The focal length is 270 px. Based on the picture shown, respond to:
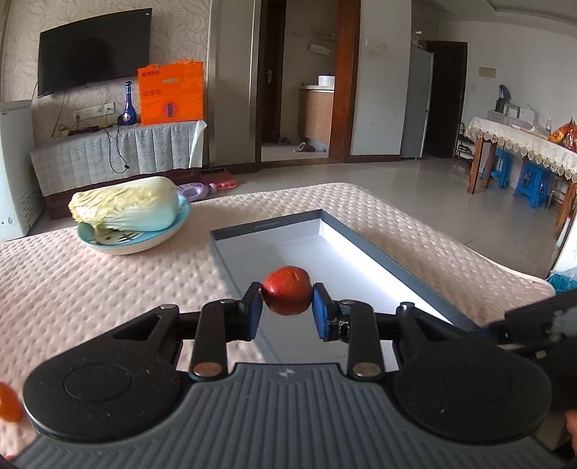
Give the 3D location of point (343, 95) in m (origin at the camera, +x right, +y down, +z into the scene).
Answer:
(0.550, -1.306, 2.412)

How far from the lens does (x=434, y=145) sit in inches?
140.25

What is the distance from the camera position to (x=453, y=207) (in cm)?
191.3

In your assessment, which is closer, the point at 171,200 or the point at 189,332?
the point at 189,332

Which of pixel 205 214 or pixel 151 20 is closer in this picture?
pixel 205 214

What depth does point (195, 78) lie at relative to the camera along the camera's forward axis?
4.465ft

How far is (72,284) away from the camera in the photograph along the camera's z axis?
0.888 feet

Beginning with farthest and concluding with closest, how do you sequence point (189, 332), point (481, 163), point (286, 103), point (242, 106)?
point (286, 103) → point (481, 163) → point (242, 106) → point (189, 332)

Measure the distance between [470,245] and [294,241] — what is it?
154.1 centimetres

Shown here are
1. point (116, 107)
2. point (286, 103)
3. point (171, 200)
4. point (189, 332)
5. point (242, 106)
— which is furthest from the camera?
point (286, 103)

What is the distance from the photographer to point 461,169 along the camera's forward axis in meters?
3.170

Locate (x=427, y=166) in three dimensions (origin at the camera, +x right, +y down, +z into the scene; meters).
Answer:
(1.789, -0.775, 3.060)

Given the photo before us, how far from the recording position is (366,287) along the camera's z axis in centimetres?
30.9

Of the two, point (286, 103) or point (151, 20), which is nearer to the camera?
point (151, 20)

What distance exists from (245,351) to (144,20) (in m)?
2.132

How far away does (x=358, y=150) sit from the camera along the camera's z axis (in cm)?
270.8

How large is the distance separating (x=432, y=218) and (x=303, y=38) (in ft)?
9.351

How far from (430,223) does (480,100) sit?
9.870 ft

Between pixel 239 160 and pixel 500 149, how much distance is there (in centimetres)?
318.1

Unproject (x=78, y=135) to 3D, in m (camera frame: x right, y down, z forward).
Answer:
(-1.408, -0.614, 1.325)

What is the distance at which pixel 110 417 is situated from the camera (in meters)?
0.036

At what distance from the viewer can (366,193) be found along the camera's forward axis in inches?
23.40

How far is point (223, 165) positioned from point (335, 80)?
1.446 metres
